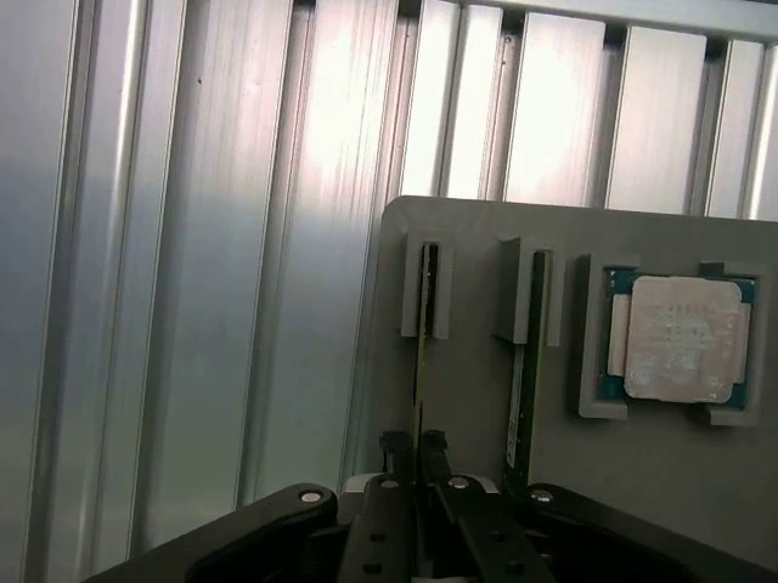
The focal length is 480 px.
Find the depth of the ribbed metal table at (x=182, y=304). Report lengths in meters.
about 0.18 m

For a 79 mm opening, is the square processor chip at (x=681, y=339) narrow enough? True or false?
true

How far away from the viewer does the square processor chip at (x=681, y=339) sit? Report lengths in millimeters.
about 164 mm

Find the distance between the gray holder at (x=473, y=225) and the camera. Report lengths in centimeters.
about 18 cm

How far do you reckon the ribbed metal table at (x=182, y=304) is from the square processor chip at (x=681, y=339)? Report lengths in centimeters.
about 18 cm

